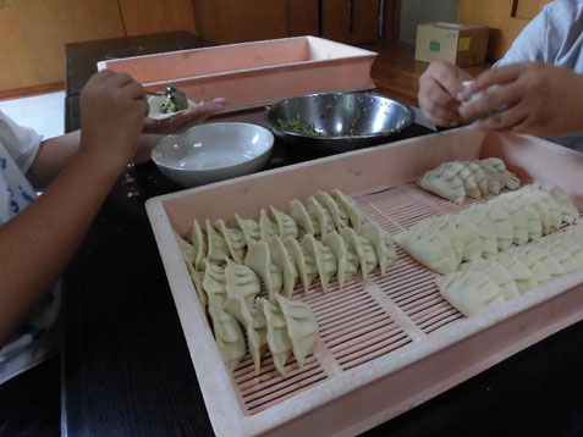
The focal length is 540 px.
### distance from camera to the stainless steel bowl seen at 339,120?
35.0 inches

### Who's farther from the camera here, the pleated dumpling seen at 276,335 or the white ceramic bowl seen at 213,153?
the white ceramic bowl

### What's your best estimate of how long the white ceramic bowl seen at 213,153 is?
6.9 inches

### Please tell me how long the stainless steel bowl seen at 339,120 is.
9.4 inches

